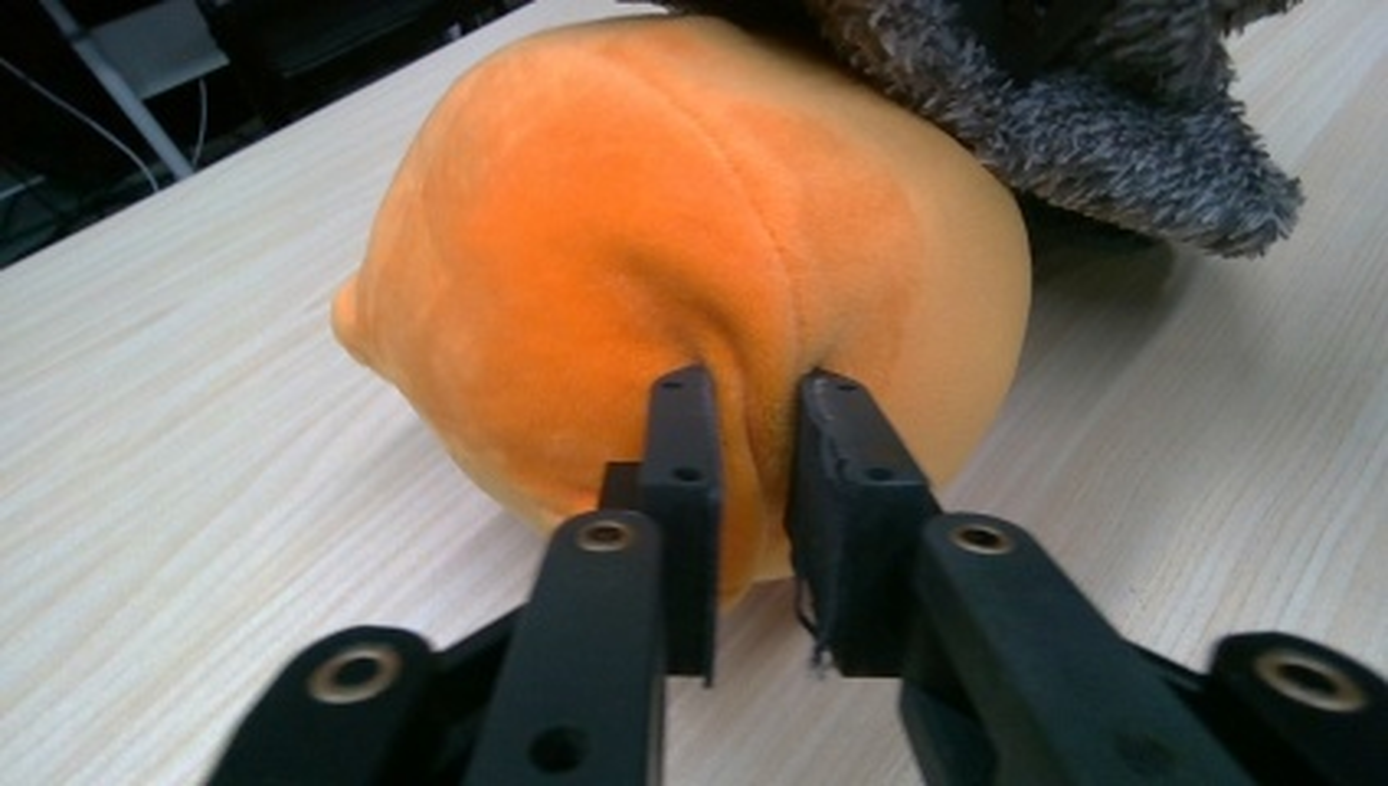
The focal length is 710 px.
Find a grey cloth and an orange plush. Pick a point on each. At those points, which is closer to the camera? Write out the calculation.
Grey cloth: at (1121, 139), depth: about 12.9 cm
Orange plush: at (672, 204), depth: about 9.6 cm
Comparison: 9.6 < 12.9
Answer: orange plush
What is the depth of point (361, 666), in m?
0.059
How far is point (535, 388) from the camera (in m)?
0.104
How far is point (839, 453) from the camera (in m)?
0.081
